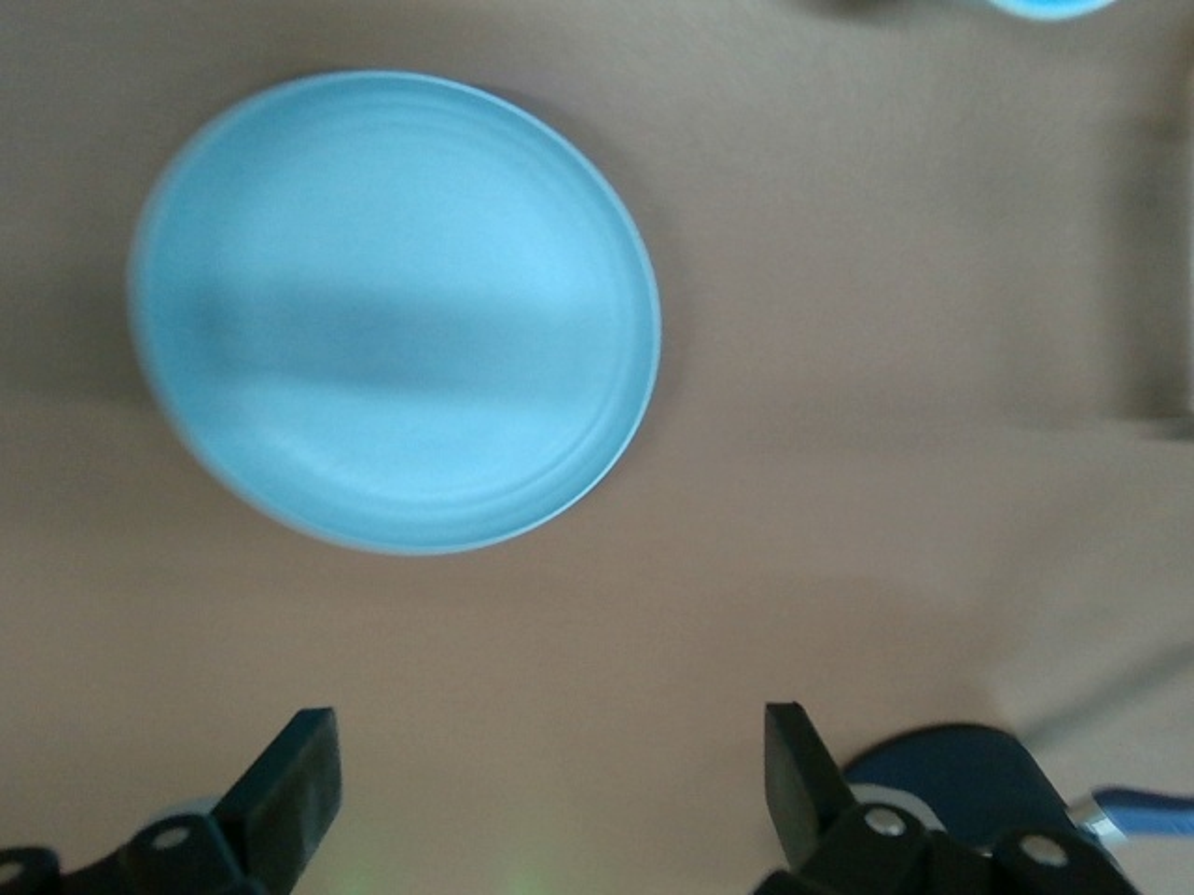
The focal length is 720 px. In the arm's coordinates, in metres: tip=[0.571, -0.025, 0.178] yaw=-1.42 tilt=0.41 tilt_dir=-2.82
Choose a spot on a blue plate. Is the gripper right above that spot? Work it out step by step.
Blue plate: pixel (396, 306)
Where the gripper would land: (542, 384)
Gap right in the image ≈ -0.058 m
Gap up in the image ≈ 0.037 m
Image right, in the arm's axes = (cos(yaw), sin(yaw)) = (cos(-1.42), sin(-1.42)) = (0.150, -0.989)
Image up, in the arm's axes = (-sin(yaw), cos(yaw)) = (0.989, 0.150)
Move = gap right × image right + gap up × image up = -0.058 × (0.150, -0.989) + 0.037 × (0.989, 0.150) = (0.028, 0.063) m
Target = tip + move = (0.571, -0.025) + (0.028, 0.063) = (0.599, 0.038) m
Length of the move = √(0.028² + 0.063²) = 0.069 m
Lined up (within 0.02 m)? 0.069 ≥ 0.02, so no
